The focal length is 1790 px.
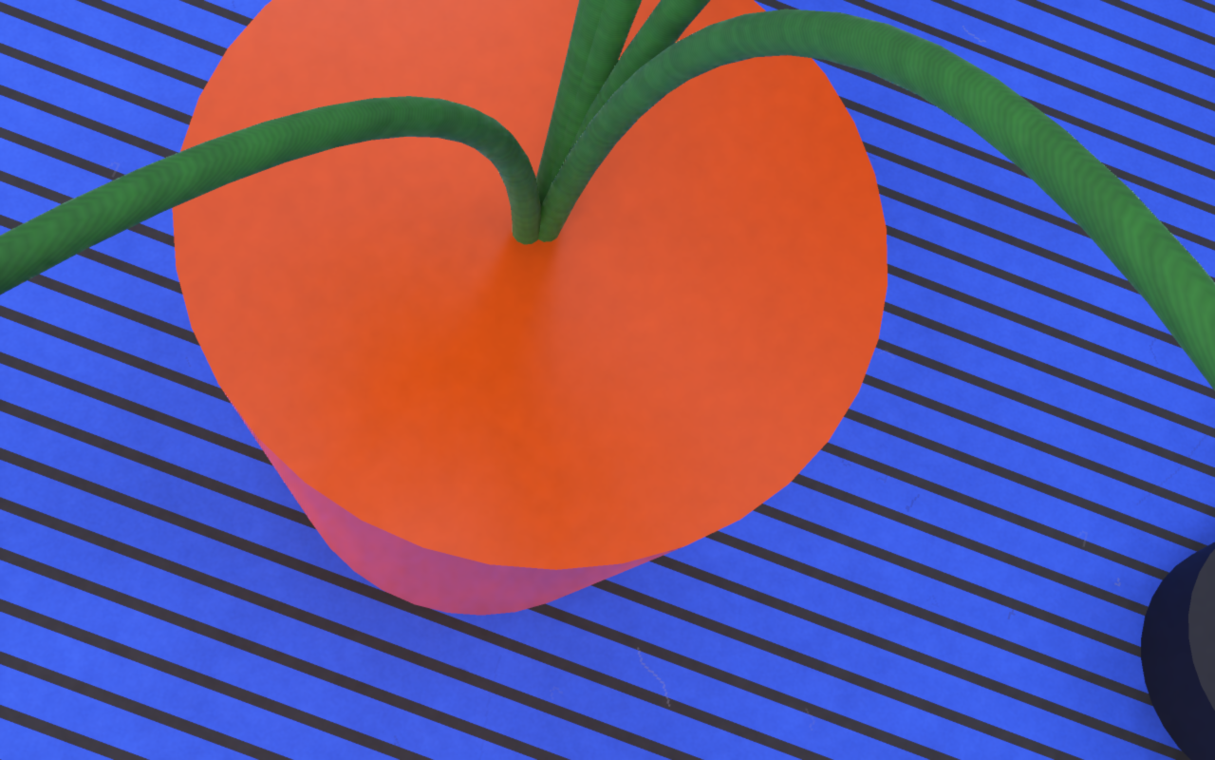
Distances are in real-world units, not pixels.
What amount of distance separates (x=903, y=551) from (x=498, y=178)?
0.415 feet

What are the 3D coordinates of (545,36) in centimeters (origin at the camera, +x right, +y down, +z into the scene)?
(-0.9, -4.9, 25.5)

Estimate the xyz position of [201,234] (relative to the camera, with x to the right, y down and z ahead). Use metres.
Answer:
(-0.054, -0.019, 0.236)

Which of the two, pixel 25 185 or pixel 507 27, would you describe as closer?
pixel 507 27

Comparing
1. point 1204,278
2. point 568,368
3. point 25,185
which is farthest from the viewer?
point 25,185

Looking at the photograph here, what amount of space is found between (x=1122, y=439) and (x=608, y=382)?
0.150 m

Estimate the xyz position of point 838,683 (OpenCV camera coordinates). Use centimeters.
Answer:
(4.2, 5.5, 32.2)

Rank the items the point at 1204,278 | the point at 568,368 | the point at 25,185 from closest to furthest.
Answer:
the point at 1204,278 → the point at 568,368 → the point at 25,185

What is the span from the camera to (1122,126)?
375 mm

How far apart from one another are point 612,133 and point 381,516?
0.059 m

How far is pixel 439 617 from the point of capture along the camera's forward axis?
1.029ft

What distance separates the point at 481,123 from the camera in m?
0.190

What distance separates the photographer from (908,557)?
0.333 metres

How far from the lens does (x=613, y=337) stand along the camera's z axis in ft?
0.790

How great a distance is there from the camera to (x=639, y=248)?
24.6cm

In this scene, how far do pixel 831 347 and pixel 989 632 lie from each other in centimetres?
10.6

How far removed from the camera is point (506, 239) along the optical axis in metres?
0.243

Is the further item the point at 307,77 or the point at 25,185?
the point at 25,185

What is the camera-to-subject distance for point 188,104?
34.0 centimetres

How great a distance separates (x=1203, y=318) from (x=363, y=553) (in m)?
0.179

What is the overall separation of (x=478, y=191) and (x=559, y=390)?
31 mm

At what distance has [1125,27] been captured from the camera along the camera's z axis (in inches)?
15.12

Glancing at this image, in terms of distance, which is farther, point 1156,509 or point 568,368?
point 1156,509
